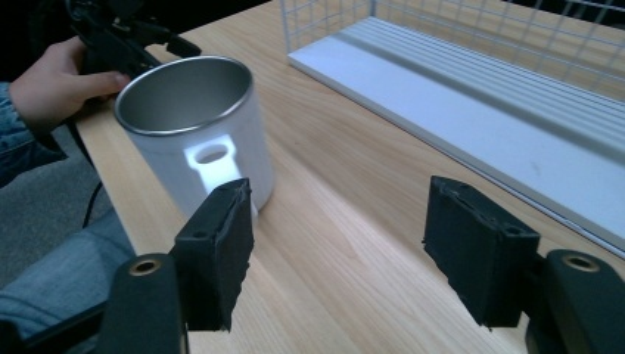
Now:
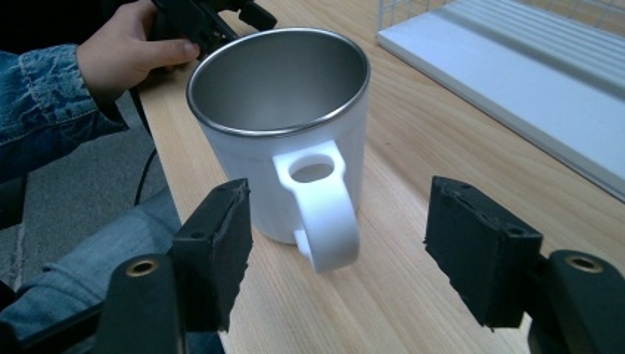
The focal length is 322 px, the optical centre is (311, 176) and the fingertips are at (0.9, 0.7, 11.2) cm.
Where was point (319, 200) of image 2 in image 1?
[217, 174]
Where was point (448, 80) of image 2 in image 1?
[347, 90]
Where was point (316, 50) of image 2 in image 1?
[218, 72]
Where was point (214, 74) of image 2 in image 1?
[139, 94]
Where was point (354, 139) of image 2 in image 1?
[247, 133]
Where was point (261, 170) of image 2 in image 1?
[177, 161]
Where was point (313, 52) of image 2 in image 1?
[216, 74]
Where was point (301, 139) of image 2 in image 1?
[203, 134]
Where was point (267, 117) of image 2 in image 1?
[181, 122]
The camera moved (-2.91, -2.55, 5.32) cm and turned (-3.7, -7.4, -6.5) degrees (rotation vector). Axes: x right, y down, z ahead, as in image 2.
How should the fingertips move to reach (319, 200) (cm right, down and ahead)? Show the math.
Same point in image 1: (217, 174)
Lens distortion: small
Without the rotation = (217, 174) rotated by (3.7, 7.4, 6.5) degrees = (262, 145)
Shift in x = 262 − 319 = -57 px
Pixels from centre = 262 − 311 = -49 px
Depth = (focal length × move right − pixels from centre × move ahead) ÷ shift = (322 × (-2.91) − (-49) × 5.32) ÷ (-57) = (-937.02 − (-260.68)) ÷ (-57) = -676.34 ÷ (-57) = 11.9 cm
Right of the camera = (x − centre x) × depth ÷ focal length = (319 − 311) × 11.9 ÷ 322 = 0.3 cm
Down from the camera = (y − centre y) × depth ÷ focal length = (200 − 176) × 11.9 ÷ 322 = 0.9 cm
Offset = (right, down, depth) − fingertips = (0.3, 0.9, 11.9) − (0.9, 0.7, 11.2) = (-0.6, 0.2, 0.7) cm
Would closing now pinch that exact spot? maybe
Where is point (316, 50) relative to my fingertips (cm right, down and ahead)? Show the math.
Same point in image 1: (218, 72)
Lens distortion: small
Without the rotation = (218, 72) rotated by (3.7, 7.4, 6.5) degrees = (273, 44)
Shift in x = 273 − 316 = -43 px
Pixels from centre = 273 − 311 = -38 px
Depth = (focal length × move right − pixels from centre × move ahead) ÷ shift = (322 × (-2.91) − (-38) × 5.32) ÷ (-43) = (-937.02 − (-202.16)) ÷ (-43) = -734.86 ÷ (-43) = 17.1 cm
Right of the camera = (x − centre x) × depth ÷ focal length = (316 − 311) × 17.1 ÷ 322 = 0.3 cm
Down from the camera = (y − centre y) × depth ÷ focal length = (50 − 176) × 17.1 ÷ 322 = -6.7 cm
Offset = (right, down, depth) − fingertips = (0.3, -6.7, 17.1) − (0.9, 0.7, 11.2) = (-0.6, -7.4, 5.9) cm
Would closing now pinch that exact spot? no
